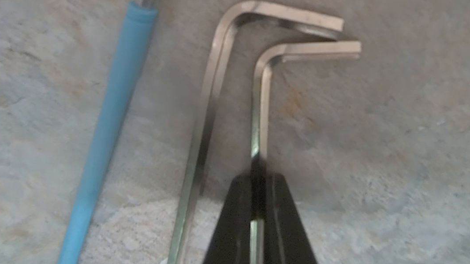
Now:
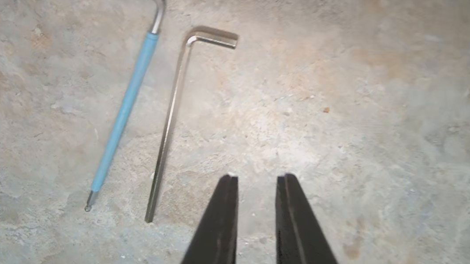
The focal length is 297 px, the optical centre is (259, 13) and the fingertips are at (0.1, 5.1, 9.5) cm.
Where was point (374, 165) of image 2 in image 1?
out of view
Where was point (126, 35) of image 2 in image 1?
[82, 14]
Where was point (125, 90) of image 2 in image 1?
[93, 127]
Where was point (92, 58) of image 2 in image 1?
[12, 65]
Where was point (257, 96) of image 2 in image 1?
[371, 127]
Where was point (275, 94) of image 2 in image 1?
[409, 122]
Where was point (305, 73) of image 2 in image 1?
out of view
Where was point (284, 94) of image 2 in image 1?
[427, 122]
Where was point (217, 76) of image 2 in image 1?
[290, 91]
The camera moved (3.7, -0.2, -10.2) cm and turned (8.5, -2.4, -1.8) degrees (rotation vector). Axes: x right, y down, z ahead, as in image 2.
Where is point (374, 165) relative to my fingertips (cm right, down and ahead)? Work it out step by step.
Same point in image 1: out of view, so can't triangulate
Depth by eye ≈ 18.6 cm
Right of the camera ≈ 7.2 cm
Down from the camera ≈ 8.9 cm
Offset = (right, down, depth) - fingertips = (7.2, 8.9, 18.6) - (0.1, 5.1, 9.5) = (7.1, 3.8, 9.1) cm
Would the fingertips close on that exact spot? no
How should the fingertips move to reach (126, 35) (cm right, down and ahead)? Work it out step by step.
Same point in image 1: (82, 14)
Lens distortion: small
Corrected for the turn = (82, 14) rotated by (-8.5, 2.4, 1.8) degrees = (96, 53)
Disparity in x = 96 - 126 = -30 px
Pixels from centre = 96 - 259 = -163 px
Depth = (focal length · move right - pixels from centre · move ahead) / disparity = (297 · 3.7 - (-163) · (-10.2)) / (-30) = (1098.9 - 1662.6) / (-30) = -563.7 / (-30) = 18.8 cm
Right of the camera = (x - centre x) · depth / focal length = (126 - 259) · 18.8 / 297 = -8.4 cm
Down from the camera = (y - centre y) · depth / focal length = (35 - 13) · 18.8 / 297 = 1.4 cm
Offset = (right, down, depth) - fingertips = (-8.4, 1.4, 18.8) - (0.1, 5.1, 9.5) = (-8.5, -3.7, 9.3) cm
Would the fingertips close on that exact spot? no
